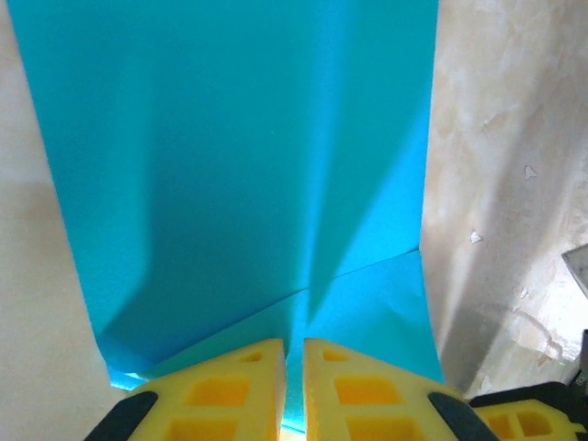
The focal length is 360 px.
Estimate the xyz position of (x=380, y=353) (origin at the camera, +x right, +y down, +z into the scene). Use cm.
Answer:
(3.0, 4.2, 11.6)

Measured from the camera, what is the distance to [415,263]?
0.122m

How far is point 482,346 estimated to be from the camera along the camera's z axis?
18.1cm

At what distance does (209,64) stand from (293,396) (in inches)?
3.32

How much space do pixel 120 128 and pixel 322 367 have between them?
0.059 metres

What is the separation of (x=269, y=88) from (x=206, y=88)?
0.56 inches

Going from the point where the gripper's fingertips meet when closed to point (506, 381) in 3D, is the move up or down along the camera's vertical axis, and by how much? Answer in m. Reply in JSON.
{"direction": "down", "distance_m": 0.062}

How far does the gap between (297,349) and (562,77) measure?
0.603 ft

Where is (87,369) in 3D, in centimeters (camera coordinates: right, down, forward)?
(-3.7, 2.7, 6.5)

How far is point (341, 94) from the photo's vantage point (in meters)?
0.086

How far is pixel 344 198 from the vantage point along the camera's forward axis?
9.5 cm

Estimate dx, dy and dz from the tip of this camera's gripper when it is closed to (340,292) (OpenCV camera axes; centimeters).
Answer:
(1.4, -1.5, 0.8)

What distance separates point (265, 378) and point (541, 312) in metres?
0.235

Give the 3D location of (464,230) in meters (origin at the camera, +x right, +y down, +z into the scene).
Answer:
(0.070, 0.003, 0.143)

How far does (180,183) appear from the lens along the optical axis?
0.222 feet

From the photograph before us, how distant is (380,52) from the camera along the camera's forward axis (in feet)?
0.300

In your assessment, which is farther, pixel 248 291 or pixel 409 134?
pixel 409 134

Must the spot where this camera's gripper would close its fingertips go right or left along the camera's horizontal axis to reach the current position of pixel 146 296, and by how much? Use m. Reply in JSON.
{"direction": "left", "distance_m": 0.028}

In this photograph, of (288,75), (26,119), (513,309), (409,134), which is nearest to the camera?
(26,119)

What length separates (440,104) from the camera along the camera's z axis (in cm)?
11.6

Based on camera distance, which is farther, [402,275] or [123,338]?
[402,275]

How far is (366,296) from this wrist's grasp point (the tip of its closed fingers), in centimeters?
3.0

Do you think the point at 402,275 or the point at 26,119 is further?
the point at 402,275

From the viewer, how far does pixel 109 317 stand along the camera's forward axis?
0.214 ft

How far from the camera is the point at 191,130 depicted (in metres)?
0.067

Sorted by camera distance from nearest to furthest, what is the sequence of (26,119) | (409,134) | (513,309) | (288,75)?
(26,119)
(288,75)
(409,134)
(513,309)

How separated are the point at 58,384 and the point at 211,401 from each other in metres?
0.028
